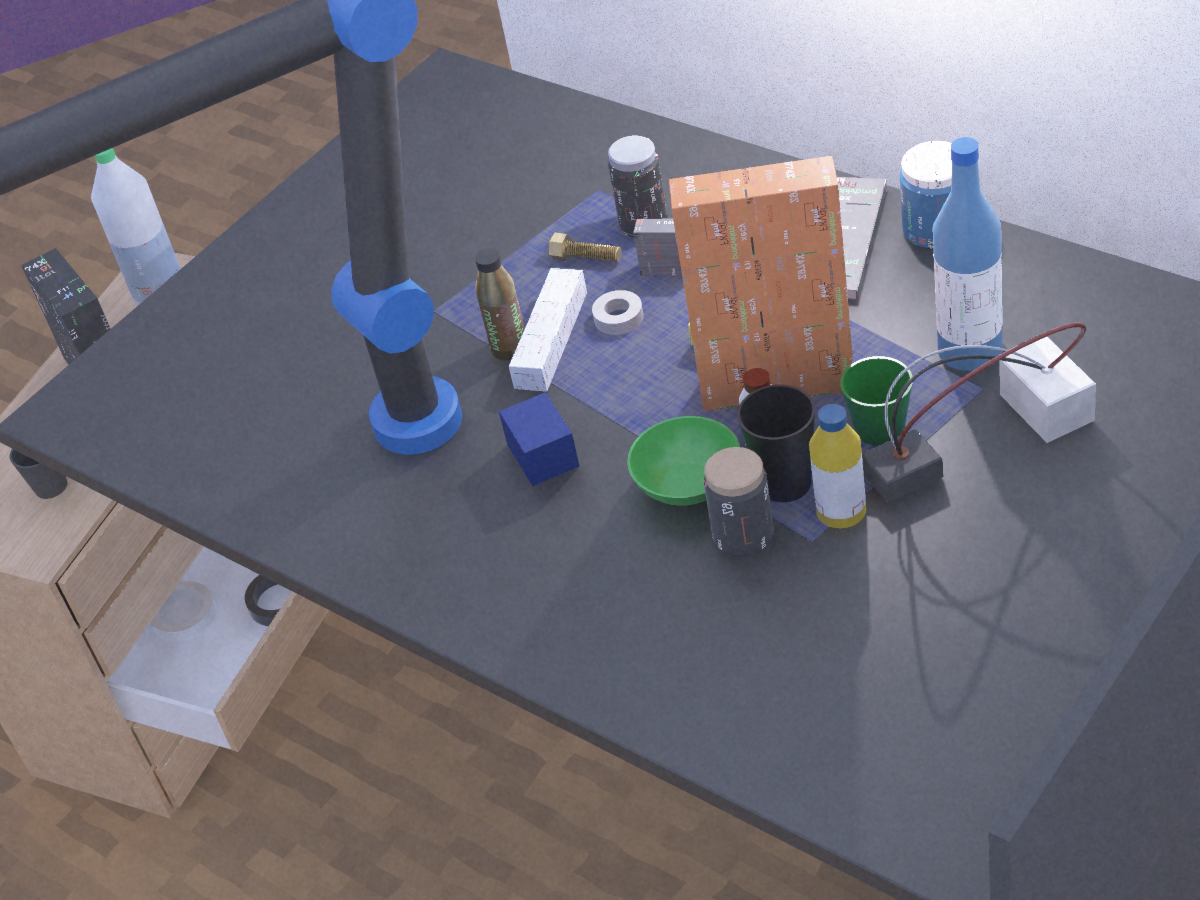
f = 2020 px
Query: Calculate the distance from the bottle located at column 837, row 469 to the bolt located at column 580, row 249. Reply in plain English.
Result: I get 0.59 metres.
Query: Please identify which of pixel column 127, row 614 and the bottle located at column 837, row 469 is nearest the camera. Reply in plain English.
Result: The bottle located at column 837, row 469 is in front.
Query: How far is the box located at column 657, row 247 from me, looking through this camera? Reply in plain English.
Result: Looks like 2.54 metres.
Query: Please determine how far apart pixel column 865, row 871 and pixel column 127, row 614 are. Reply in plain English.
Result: Around 1.47 metres.
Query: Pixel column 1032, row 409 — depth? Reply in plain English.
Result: The camera is 2.27 metres from pixel column 1032, row 409.
